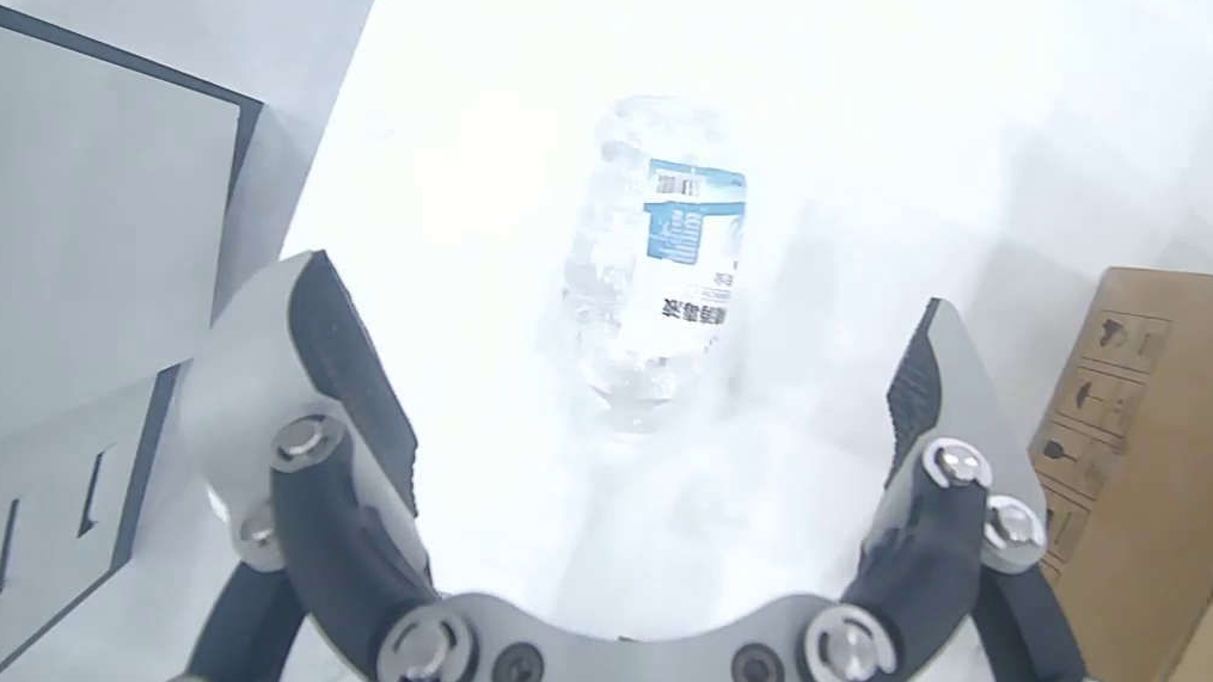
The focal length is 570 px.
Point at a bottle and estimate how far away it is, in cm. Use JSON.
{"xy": [650, 266], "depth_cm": 25.9}
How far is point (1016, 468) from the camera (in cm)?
9.0
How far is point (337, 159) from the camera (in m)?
0.280
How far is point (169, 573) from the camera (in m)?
0.860
